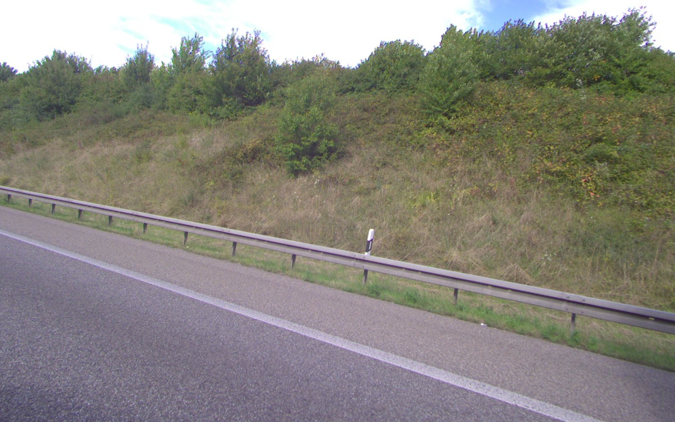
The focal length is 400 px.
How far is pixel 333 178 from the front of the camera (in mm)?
17341

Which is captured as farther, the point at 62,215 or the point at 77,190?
the point at 77,190

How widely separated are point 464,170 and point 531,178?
245 cm

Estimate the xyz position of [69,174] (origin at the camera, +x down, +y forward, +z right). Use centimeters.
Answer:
(-215, 2411, -1645)

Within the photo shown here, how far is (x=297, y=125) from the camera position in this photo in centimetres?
1785

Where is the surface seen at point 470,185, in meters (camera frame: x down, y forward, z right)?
(-0.90, 15.37, 4.99)

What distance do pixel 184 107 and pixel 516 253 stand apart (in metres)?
30.2

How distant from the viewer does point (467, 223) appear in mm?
13153

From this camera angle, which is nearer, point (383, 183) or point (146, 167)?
point (383, 183)

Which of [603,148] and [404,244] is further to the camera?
[603,148]

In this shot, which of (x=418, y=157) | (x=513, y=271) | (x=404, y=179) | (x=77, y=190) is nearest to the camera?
(x=513, y=271)

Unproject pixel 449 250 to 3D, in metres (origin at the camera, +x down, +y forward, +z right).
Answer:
(1.10, 11.70, 3.19)

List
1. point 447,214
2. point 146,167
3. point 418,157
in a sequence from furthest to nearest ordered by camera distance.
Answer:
point 146,167
point 418,157
point 447,214

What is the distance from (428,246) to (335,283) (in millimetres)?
4509

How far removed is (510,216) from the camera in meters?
13.3

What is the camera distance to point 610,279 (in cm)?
1012

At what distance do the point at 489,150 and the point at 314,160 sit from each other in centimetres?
771

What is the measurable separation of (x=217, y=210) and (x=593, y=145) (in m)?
14.6

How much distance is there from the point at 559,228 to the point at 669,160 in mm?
4811

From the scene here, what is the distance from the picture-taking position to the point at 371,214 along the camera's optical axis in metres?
14.8

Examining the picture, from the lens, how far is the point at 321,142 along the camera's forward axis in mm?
19176

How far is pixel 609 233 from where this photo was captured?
38.8 ft

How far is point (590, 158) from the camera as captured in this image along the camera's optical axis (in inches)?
566
